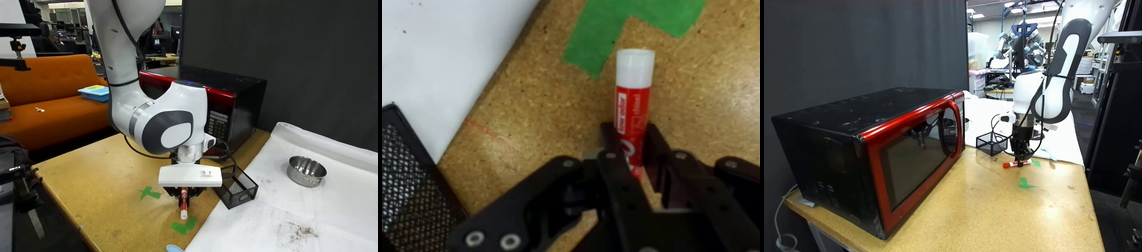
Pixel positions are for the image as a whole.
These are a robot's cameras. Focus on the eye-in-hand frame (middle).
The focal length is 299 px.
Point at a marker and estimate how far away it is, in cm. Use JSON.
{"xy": [633, 108], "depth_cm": 14.9}
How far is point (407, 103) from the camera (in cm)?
16.4
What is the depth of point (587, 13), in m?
0.146
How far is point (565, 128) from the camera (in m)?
0.168
